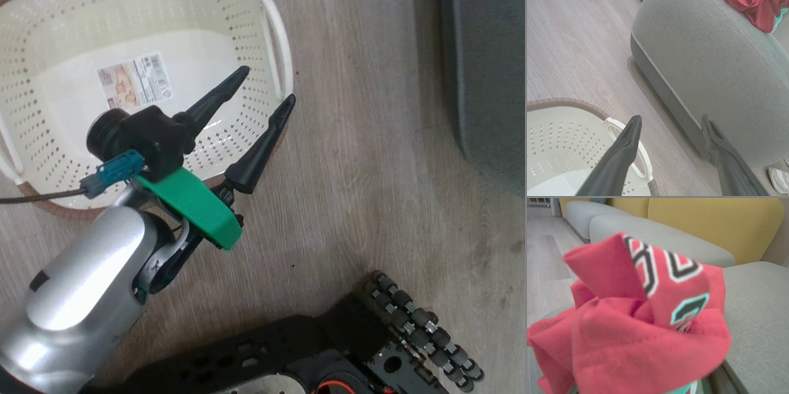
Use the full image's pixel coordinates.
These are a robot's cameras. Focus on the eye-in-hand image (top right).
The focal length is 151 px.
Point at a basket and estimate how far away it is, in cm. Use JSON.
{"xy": [541, 143], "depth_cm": 24.0}
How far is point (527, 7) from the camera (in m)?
0.422
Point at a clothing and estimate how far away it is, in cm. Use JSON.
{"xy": [757, 7], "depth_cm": 33.6}
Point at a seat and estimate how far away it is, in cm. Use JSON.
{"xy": [725, 72], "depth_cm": 36.5}
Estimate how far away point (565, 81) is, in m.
0.385
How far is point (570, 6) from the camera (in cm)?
54.0
